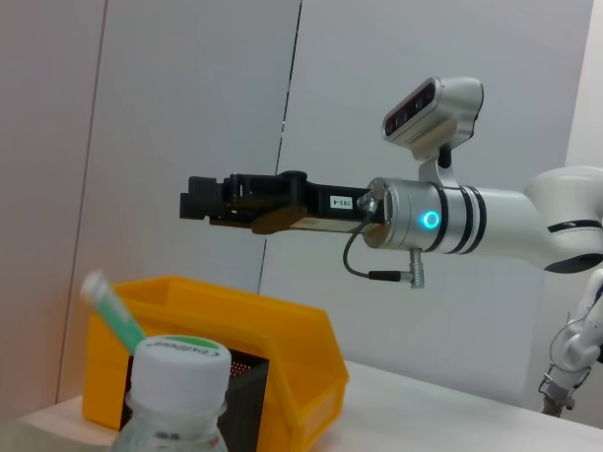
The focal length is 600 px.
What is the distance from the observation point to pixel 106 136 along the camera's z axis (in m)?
0.579

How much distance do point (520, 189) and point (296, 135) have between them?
1.132 feet

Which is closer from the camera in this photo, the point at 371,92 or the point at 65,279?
the point at 65,279

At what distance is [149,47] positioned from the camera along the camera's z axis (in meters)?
0.618

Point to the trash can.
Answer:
[237, 323]

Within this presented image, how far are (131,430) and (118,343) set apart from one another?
0.368 meters

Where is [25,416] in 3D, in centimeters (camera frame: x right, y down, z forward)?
(-25.1, 17.3, 54.7)

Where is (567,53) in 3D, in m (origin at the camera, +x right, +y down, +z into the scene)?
(0.351, -0.228, 0.806)

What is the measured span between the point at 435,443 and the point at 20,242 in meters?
0.448

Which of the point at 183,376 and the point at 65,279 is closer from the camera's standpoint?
the point at 183,376

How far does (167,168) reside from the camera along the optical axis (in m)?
0.683

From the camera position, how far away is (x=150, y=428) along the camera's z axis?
0.606 ft

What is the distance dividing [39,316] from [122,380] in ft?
0.307

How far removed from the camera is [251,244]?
93.1 centimetres

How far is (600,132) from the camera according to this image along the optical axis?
2331mm

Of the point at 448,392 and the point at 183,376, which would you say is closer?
the point at 183,376

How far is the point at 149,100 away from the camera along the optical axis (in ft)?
2.069

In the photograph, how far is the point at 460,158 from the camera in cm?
85.9
